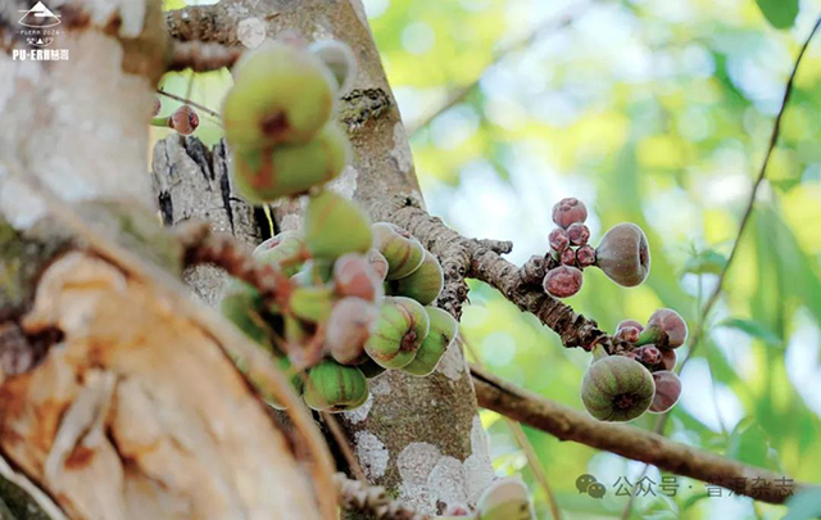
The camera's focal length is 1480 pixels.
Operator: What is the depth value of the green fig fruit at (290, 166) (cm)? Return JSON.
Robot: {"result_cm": 51.2}
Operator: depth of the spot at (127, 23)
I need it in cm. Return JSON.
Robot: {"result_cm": 52.7}
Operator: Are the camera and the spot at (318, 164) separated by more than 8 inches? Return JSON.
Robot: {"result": true}
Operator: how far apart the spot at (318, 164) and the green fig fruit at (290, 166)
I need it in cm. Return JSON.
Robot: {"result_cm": 1.0}
